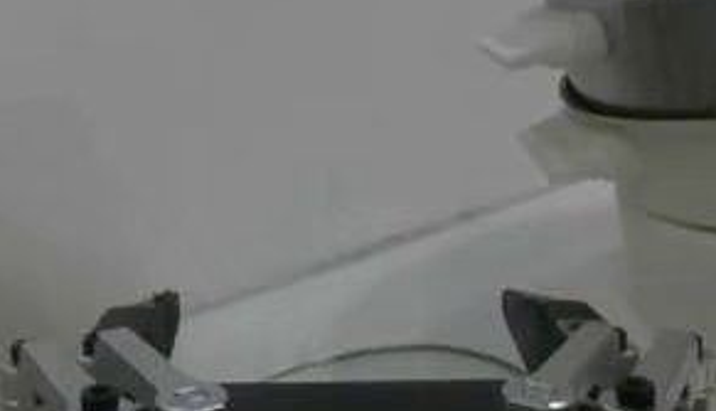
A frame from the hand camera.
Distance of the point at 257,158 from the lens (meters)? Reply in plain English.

Along the camera's viewing axis, the point at 257,158 is 0.736 m out.

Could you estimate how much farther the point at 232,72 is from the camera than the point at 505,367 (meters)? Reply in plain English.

The point at 232,72 is farther from the camera than the point at 505,367 by 0.204 m.

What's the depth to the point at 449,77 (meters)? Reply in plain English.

The point at 449,77 appears at a camera distance of 0.717 m.

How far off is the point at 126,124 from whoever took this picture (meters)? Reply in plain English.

Seen from the camera, the point at 126,124 lies at a depth of 0.723 m.

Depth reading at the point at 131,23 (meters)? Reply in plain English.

The z-distance from the camera to the point at 131,23 is 0.696 m.

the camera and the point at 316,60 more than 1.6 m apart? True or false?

False.

